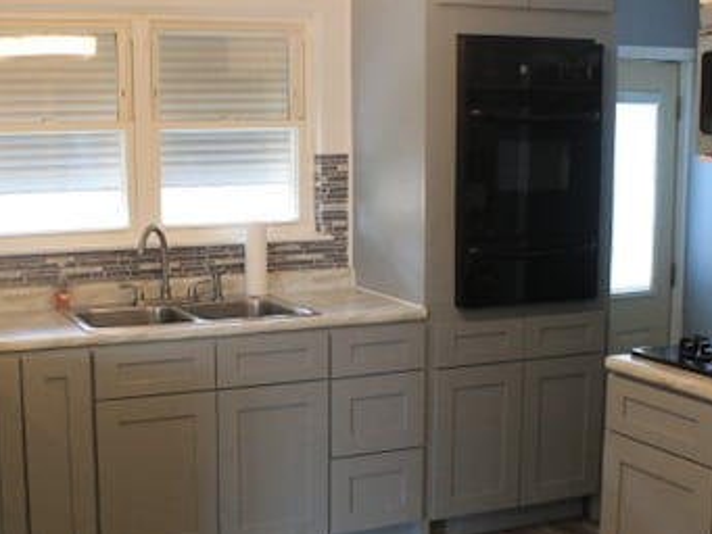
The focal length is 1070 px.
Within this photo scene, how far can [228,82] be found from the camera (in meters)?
4.13

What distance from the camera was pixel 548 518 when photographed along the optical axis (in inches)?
165

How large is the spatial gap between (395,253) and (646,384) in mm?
1285

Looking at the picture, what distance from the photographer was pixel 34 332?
132 inches

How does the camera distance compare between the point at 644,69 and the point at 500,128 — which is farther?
the point at 644,69

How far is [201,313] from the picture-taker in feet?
12.9

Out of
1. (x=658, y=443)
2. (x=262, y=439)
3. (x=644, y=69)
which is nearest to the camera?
(x=658, y=443)

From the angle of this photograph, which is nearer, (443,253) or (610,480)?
(610,480)

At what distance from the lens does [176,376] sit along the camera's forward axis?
345cm

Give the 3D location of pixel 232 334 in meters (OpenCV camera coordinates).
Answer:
(-0.41, 0.23, 3.52)

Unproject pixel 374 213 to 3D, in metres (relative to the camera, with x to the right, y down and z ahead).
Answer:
(0.07, -0.21, 4.14)

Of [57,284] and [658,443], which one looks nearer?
[658,443]

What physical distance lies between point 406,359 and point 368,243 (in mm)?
593

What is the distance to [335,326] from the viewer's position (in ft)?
12.1

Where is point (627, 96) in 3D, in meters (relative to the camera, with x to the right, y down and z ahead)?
(1.22, -0.77, 4.94)

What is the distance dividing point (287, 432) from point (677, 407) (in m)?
1.36

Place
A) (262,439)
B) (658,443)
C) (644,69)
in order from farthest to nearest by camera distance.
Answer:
(644,69) > (262,439) > (658,443)

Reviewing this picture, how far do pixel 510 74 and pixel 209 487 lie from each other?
5.82 feet

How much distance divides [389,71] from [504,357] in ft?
3.70

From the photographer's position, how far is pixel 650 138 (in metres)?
5.05

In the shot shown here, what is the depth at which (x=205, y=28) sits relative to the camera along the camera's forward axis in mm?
4054

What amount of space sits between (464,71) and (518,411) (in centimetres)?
126

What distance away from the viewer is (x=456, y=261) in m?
3.84
